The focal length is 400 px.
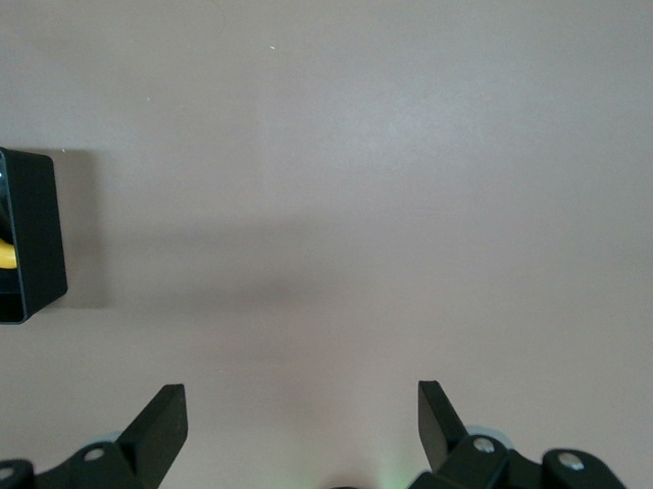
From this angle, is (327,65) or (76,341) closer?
(327,65)

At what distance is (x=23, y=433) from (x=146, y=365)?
270 millimetres

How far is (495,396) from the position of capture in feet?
2.167

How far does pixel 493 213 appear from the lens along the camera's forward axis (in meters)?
0.603

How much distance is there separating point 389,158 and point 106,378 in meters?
0.601

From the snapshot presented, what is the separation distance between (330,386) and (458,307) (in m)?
0.251

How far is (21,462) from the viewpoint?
0.330 feet

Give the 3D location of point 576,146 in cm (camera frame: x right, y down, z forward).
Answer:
(36.8, -14.8, 58.0)

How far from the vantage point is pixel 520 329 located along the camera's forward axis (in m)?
0.636

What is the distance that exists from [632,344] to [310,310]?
52.6 centimetres

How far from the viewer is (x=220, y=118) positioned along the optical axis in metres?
0.587

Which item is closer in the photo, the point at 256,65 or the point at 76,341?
the point at 256,65

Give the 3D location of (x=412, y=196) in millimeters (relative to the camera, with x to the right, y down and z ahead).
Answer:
(127, -76, 601)

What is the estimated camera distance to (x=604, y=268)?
2.014 feet

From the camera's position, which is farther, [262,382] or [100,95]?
[262,382]

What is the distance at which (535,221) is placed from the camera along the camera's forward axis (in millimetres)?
603

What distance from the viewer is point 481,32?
1.819 ft

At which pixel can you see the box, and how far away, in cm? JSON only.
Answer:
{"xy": [33, 234], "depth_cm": 54.3}
